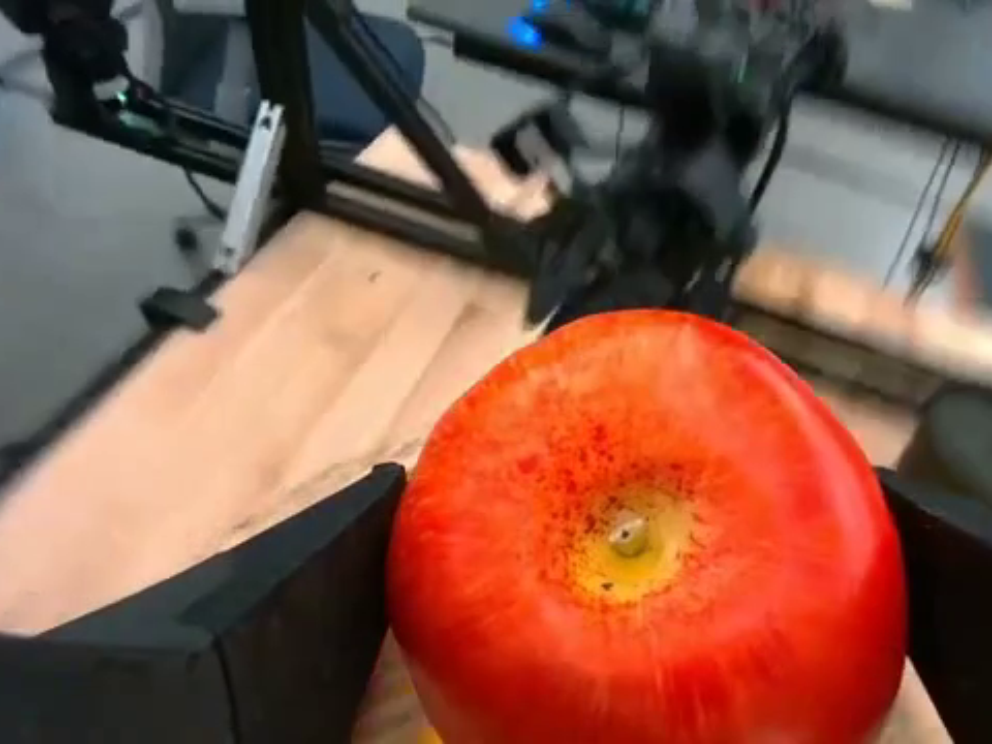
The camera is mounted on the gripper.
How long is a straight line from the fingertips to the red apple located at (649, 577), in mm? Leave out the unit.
31

